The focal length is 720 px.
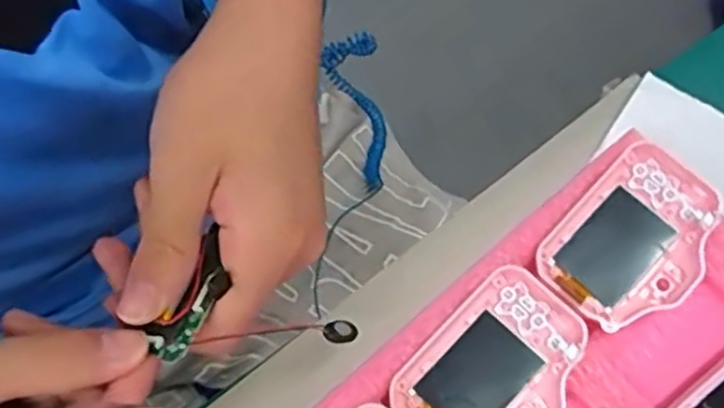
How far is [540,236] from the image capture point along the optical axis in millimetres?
328

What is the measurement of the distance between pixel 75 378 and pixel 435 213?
0.310m

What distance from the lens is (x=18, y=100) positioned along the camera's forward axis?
0.298m

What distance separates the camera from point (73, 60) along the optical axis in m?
0.305

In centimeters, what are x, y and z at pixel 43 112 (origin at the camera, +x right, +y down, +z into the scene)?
(-13.1, -3.6, 31.1)

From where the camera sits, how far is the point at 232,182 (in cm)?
27.1

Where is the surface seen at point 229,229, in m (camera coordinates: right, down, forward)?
(-0.049, 0.010, 0.273)

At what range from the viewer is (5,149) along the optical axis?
0.311 meters

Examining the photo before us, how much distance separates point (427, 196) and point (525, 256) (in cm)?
20.1

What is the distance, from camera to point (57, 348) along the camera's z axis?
0.838 feet

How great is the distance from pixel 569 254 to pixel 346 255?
19.7cm

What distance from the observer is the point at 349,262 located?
1.607 feet

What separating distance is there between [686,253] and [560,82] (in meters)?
1.158

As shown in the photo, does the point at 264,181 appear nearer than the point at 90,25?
Yes

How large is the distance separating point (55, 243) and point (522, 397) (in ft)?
0.852

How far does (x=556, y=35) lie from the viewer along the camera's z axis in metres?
1.442

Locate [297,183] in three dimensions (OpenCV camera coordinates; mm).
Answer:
(-24, -7, 283)

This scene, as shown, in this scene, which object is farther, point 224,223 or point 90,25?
point 90,25

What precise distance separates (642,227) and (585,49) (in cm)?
115.9

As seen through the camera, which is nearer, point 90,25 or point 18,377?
point 18,377

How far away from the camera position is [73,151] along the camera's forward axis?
34.0 centimetres
